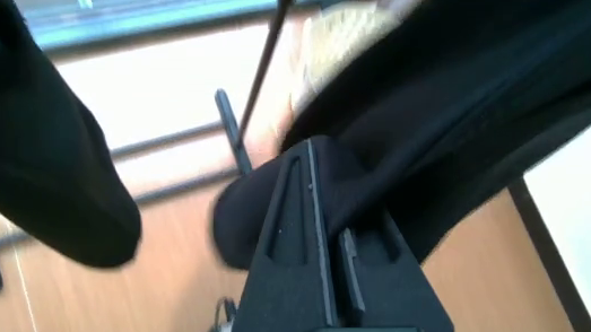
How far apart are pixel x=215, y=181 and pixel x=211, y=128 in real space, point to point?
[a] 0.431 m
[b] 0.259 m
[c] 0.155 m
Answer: c
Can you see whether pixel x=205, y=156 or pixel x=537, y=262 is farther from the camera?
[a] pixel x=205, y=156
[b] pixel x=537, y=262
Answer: b
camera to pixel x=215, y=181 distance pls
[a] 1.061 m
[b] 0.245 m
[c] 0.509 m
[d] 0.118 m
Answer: a
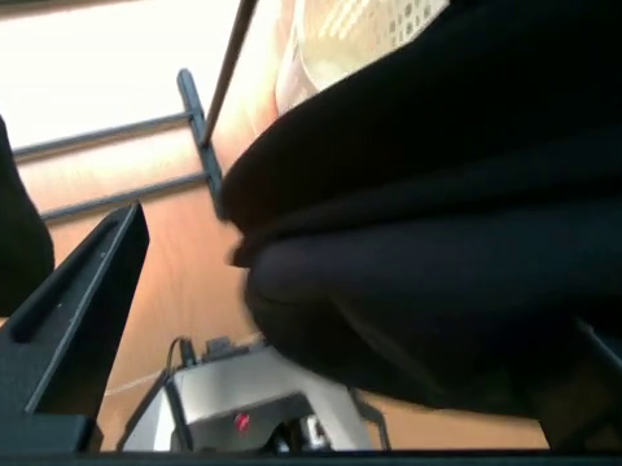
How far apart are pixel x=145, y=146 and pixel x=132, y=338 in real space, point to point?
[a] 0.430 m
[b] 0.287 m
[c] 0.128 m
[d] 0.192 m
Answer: a
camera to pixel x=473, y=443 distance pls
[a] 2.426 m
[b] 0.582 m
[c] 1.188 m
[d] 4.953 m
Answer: c
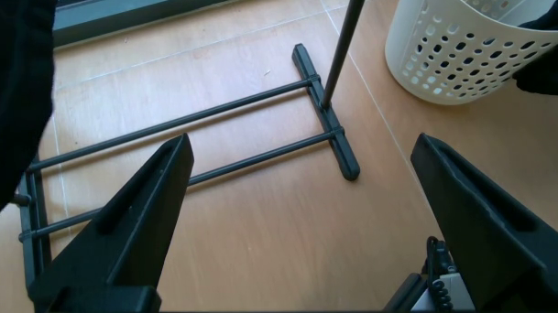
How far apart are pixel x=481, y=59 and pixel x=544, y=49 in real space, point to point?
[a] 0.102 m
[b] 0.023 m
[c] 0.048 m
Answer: a
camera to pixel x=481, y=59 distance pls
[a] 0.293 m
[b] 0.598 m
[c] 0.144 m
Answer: b
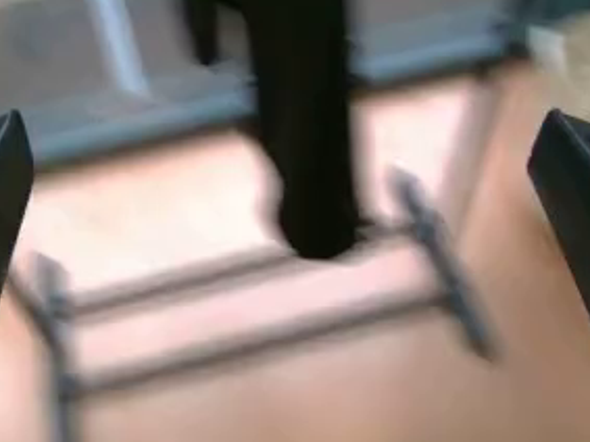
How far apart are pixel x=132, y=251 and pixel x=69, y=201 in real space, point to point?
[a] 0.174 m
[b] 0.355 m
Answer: a
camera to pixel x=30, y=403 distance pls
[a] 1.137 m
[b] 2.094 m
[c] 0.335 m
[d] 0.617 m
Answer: a
